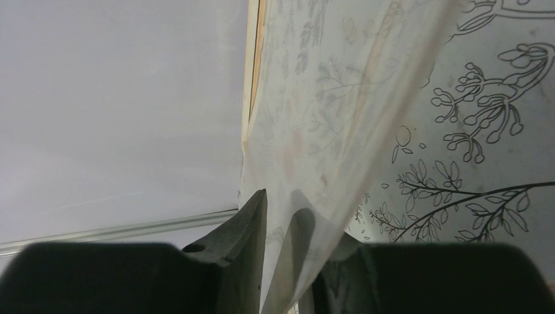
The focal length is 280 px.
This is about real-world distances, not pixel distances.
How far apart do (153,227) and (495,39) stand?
3.003 ft

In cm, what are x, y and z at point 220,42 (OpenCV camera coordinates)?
(-7.6, -15.2, 36.2)

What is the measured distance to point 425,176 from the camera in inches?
4.32

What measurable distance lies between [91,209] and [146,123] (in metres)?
0.377

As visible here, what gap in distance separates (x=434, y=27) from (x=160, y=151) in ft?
1.730

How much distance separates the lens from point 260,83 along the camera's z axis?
1.237 feet

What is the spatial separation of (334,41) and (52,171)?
576 mm

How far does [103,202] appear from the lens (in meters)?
0.669

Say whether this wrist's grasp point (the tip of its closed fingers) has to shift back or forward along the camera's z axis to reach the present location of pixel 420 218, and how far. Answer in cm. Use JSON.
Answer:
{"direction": "back", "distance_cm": 3.4}

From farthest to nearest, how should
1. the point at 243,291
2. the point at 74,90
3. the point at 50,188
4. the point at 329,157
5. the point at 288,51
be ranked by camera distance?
the point at 50,188 → the point at 74,90 → the point at 288,51 → the point at 329,157 → the point at 243,291

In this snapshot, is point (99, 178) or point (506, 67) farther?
point (99, 178)

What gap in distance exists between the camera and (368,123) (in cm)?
14.3

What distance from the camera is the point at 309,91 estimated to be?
21.4cm

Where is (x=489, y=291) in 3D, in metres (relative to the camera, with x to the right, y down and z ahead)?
(0.022, 0.014, 0.030)

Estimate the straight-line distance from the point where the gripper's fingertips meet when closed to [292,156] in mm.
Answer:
126

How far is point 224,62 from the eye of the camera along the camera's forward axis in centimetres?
39.0

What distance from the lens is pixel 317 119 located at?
0.205 meters

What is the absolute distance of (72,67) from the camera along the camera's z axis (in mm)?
344

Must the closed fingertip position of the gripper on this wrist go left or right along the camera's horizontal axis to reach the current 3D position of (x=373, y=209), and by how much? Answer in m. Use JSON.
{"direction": "right", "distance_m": 0.050}

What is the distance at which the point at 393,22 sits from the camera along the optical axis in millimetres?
117

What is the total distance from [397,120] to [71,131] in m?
0.492

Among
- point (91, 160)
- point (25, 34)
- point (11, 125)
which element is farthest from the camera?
point (91, 160)

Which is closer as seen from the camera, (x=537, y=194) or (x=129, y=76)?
(x=537, y=194)

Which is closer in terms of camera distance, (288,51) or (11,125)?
(288,51)

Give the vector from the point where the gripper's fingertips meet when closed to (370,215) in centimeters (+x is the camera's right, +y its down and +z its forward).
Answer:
(4.9, 1.1, 0.2)

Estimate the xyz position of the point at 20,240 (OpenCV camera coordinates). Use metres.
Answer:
(-0.698, 0.216, 0.753)
